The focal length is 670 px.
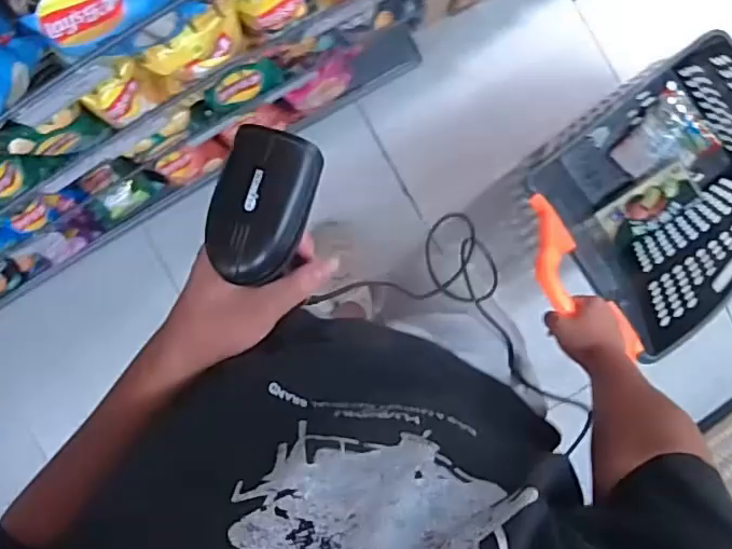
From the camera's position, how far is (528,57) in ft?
4.81

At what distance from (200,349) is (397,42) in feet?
3.67

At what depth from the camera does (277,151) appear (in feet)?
1.34

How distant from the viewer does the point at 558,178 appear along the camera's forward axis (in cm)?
141.3

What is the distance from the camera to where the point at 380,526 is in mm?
324

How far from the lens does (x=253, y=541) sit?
28.9cm

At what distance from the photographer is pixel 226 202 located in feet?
1.35

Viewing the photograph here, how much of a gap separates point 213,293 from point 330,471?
0.508 feet

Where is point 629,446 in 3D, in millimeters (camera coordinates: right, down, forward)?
(217, 148, 510)

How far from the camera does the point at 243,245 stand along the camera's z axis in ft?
1.35

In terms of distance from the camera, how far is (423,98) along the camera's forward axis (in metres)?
1.43

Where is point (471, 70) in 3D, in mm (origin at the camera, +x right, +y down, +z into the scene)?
(239, -457, 1439)

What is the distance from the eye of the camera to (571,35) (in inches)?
58.68

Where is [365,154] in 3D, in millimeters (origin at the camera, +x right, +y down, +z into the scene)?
(-2, -264, 1454)
